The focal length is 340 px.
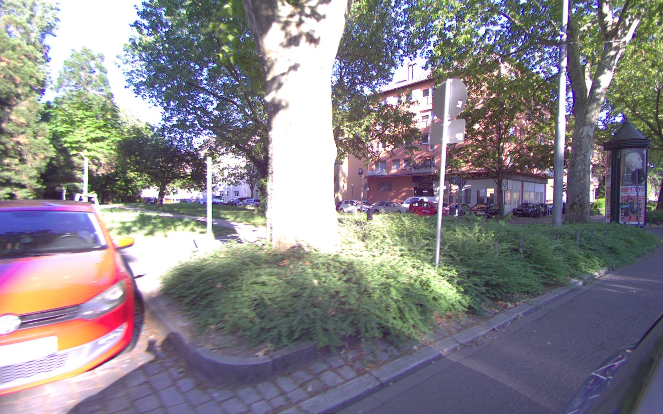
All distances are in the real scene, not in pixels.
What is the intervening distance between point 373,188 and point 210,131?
75.7 ft

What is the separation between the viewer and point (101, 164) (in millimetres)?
38366

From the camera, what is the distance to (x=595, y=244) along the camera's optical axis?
909 cm

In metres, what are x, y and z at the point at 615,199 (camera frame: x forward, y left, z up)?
(16.15, -13.60, 0.17)

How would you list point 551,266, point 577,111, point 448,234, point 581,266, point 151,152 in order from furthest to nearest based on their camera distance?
point 151,152, point 577,111, point 581,266, point 551,266, point 448,234

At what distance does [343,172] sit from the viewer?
5465cm

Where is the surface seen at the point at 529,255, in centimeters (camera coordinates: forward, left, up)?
(669, -395, -99)

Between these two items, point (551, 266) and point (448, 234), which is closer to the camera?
point (448, 234)

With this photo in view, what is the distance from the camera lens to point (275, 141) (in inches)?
203

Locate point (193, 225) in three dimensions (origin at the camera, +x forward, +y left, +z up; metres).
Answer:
(13.74, 5.35, -0.85)

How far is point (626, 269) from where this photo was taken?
26.7 feet

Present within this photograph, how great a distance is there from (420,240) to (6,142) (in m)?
30.9

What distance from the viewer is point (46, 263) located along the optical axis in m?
2.90

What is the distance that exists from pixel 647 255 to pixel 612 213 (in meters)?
7.23

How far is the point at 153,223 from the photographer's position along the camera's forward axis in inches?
532

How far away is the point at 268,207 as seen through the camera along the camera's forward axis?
5.34 m

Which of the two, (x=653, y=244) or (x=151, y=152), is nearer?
(x=653, y=244)

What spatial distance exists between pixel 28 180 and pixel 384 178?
37.4 meters

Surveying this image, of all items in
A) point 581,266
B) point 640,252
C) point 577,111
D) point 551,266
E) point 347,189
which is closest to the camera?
point 551,266

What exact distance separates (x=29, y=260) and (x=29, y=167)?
30.1 m

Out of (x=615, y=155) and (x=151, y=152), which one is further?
(x=151, y=152)

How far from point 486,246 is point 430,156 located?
37900 millimetres

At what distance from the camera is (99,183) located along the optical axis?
46.1m
